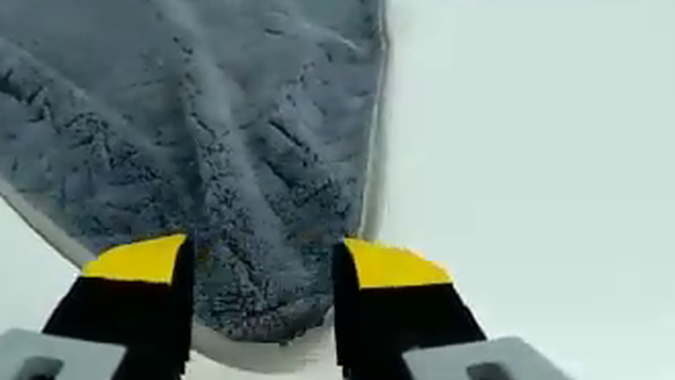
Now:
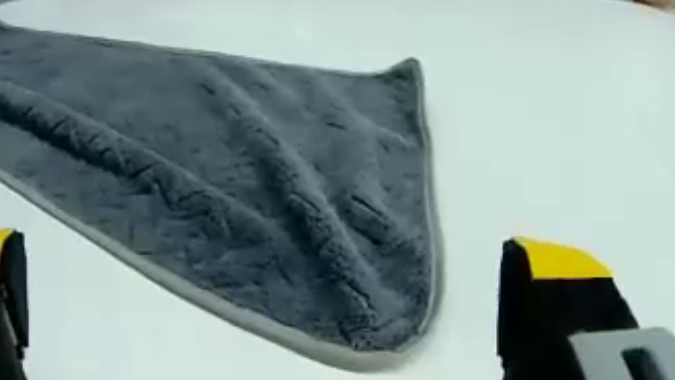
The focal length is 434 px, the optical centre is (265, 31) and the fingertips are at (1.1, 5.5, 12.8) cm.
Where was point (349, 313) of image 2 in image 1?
[221, 288]
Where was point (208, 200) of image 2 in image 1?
[92, 125]
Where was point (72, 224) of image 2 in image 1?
out of view
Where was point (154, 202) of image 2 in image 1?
[45, 129]
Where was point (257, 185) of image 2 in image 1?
[161, 107]
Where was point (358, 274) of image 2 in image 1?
[243, 230]
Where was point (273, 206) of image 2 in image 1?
[175, 132]
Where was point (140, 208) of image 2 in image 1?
[30, 137]
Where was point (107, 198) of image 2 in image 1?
[3, 127]
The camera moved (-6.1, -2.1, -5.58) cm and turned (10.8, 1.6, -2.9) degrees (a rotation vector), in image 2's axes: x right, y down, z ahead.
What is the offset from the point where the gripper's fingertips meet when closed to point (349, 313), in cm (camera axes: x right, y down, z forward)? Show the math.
Same point in image 1: (221, 288)
Lens distortion: too large to triangulate
Estimated depth ≈ 16.7 cm
Right of the camera ≈ 3.9 cm
Down from the camera ≈ 13.0 cm
From the fingertips = (right, down, depth) - fingertips = (3.9, 13.0, 16.7) - (1.1, 5.5, 12.8) = (2.8, 7.5, 3.9) cm
Between the fingers? no
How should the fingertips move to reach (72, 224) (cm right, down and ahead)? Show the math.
Same point in image 1: out of view, so can't triangulate
Estimated depth ≈ 23.5 cm
Right of the camera ≈ -12.1 cm
Down from the camera ≈ 12.2 cm
From the fingertips = (right, down, depth) - fingertips = (-12.1, 12.2, 23.5) - (1.1, 5.5, 12.8) = (-13.2, 6.7, 10.7) cm
Between the fingers? no
